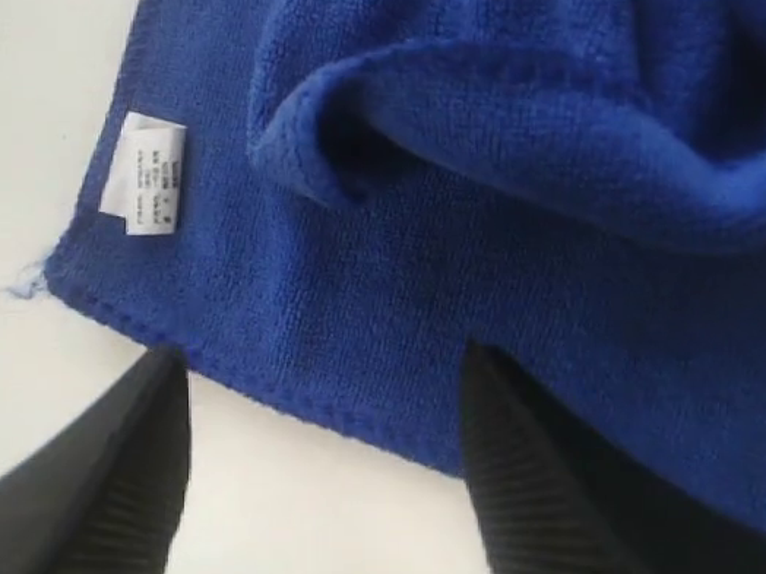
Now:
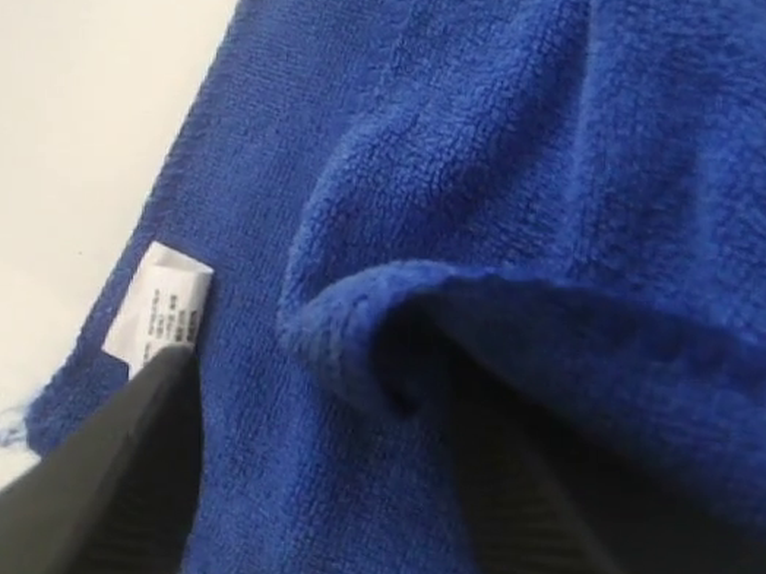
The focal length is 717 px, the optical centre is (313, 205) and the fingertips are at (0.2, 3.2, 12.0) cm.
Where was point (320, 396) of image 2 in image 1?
[292, 211]
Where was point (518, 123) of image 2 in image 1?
out of view
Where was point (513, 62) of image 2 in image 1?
out of view
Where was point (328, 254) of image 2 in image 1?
[280, 87]
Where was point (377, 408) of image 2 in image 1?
[332, 185]
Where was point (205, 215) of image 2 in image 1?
[171, 81]
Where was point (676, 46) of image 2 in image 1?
out of view
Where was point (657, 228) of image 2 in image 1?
[530, 5]
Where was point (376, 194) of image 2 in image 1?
[314, 30]
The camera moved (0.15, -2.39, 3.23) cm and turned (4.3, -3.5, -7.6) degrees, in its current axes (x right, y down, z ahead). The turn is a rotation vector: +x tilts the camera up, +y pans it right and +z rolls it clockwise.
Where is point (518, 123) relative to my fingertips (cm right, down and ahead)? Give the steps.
In image 1: out of view, so can't triangulate
Depth by eye ≈ 11.8 cm
Right of the camera = (x − centre x) × depth / focal length = (518 − 313) × 11.8 / 717 = 3.4 cm
Down from the camera = (y − centre y) × depth / focal length = (123 − 205) × 11.8 / 717 = -1.3 cm
From the fingertips = (right, down, depth) − fingertips = (3.4, -1.3, 11.8) − (0.2, 3.2, 12.0) = (3.2, -4.5, -0.2) cm
Between the fingers? no
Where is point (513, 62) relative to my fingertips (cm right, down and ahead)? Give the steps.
In image 1: out of view, so can't triangulate
Depth by eye ≈ 12.0 cm
Right of the camera = (x − centre x) × depth / focal length = (513 − 313) × 12.0 / 717 = 3.3 cm
Down from the camera = (y − centre y) × depth / focal length = (62 − 205) × 12.0 / 717 = -2.4 cm
From the fingertips = (right, down, depth) − fingertips = (3.3, -2.4, 12.0) − (0.2, 3.2, 12.0) = (3.1, -5.6, 0.0) cm
Between the fingers? no
